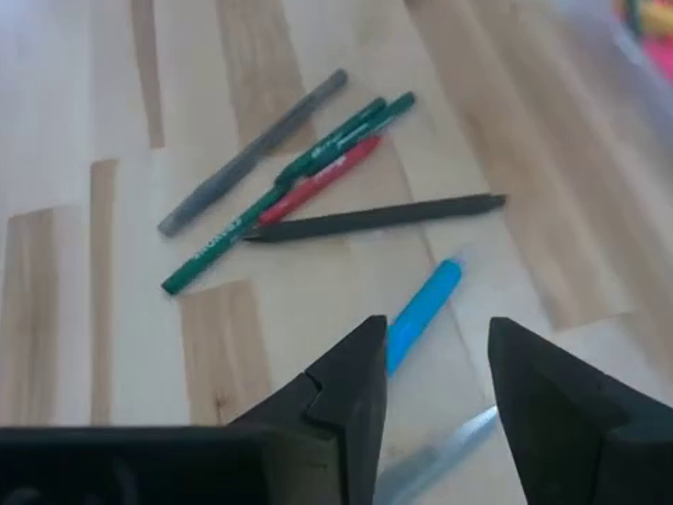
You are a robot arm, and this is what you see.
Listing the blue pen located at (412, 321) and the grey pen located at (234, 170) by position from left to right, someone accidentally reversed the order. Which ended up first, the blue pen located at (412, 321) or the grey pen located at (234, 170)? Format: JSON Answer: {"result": "the blue pen"}
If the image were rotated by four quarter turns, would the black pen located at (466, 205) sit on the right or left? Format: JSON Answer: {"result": "right"}
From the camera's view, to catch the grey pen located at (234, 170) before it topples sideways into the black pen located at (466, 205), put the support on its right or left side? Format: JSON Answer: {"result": "right"}
